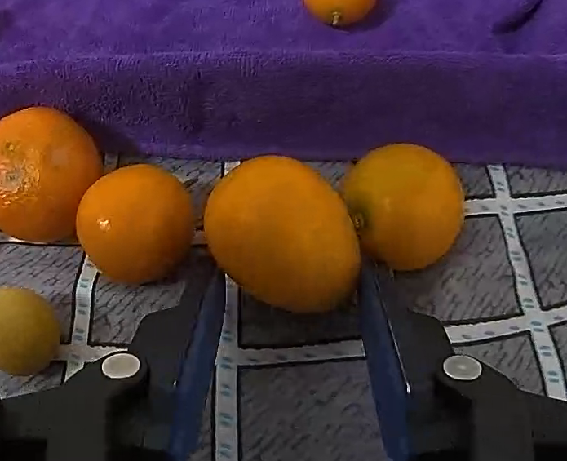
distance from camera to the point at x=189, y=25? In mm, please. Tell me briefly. Somewhere near 195 millimetres.
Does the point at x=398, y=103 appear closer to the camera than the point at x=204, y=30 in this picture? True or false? True.
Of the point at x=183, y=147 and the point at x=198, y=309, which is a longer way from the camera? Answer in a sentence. The point at x=183, y=147 is further away.
